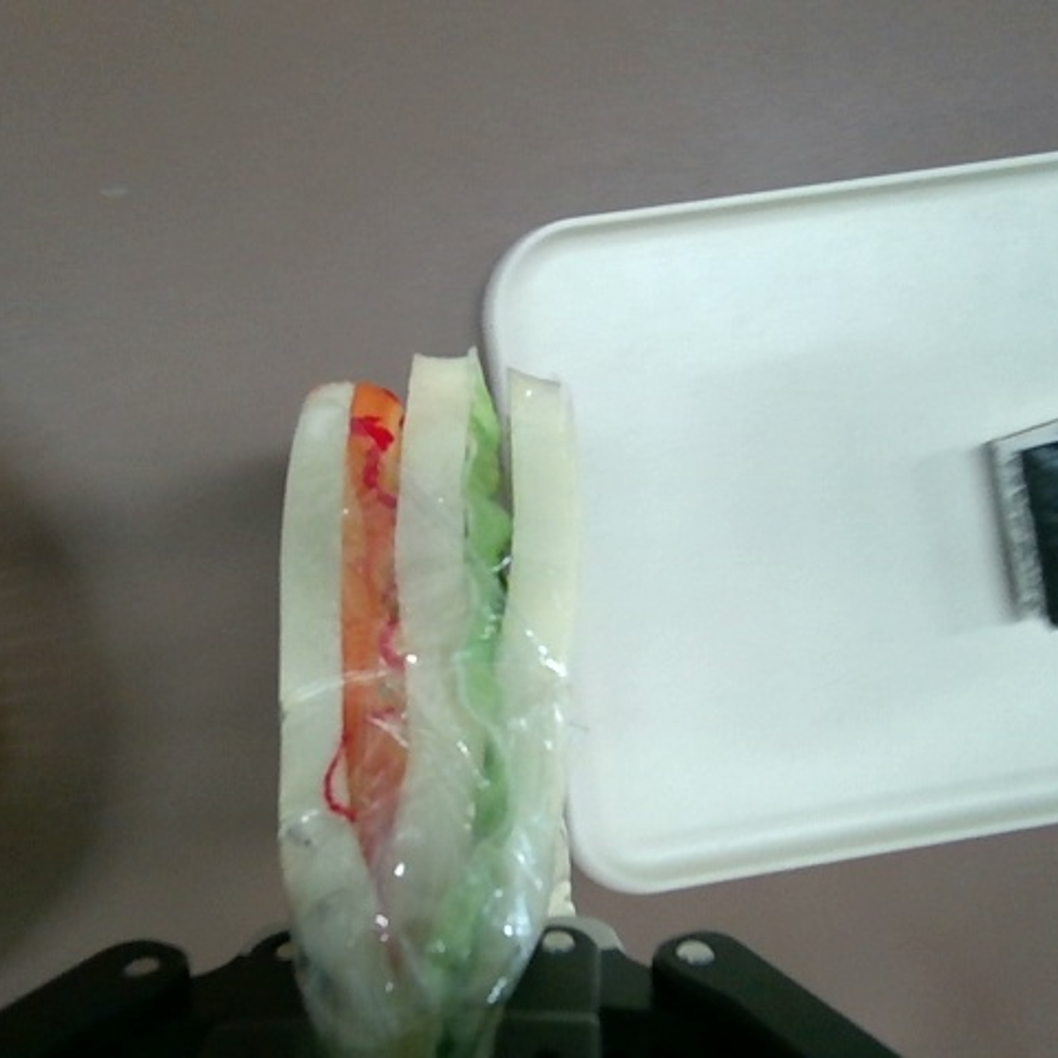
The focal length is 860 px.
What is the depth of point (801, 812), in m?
0.36
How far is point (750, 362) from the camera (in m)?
0.32
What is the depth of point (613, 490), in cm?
32.8
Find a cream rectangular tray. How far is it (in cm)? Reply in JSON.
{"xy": [821, 395], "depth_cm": 32.7}
